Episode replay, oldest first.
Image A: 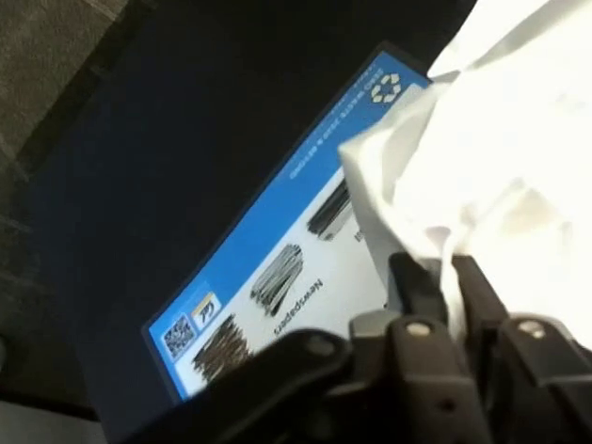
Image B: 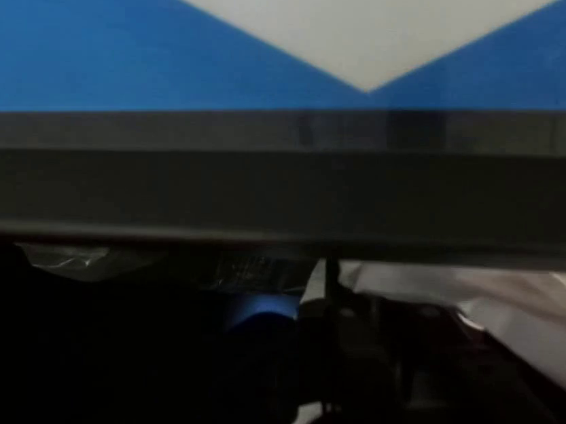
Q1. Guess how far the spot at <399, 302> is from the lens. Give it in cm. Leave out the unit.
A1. 13.9

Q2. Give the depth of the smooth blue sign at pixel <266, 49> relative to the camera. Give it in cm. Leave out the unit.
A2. 9.4

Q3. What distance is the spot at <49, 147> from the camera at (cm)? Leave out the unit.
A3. 9.6

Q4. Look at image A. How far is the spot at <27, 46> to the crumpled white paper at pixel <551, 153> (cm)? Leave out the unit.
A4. 80.2

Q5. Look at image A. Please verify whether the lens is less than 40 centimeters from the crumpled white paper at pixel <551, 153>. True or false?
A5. true

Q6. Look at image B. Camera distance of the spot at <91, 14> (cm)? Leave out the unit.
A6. 10.3

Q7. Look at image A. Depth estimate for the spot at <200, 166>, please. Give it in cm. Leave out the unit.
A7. 59.0

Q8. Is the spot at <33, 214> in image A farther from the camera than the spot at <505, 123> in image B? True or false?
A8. true

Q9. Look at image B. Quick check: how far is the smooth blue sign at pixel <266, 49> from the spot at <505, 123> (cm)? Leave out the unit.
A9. 4.4

